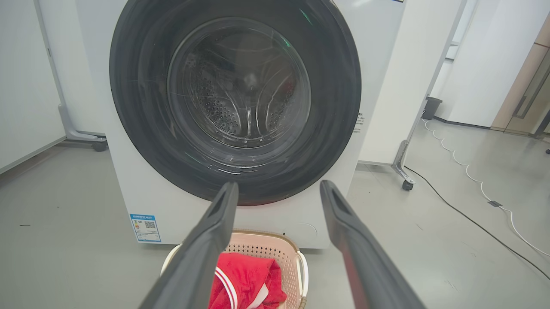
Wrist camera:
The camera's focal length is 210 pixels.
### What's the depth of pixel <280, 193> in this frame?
48.2 cm

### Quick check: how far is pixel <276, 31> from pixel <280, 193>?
32.3 cm

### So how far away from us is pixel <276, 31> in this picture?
36.3 cm

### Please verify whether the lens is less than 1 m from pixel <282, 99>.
yes

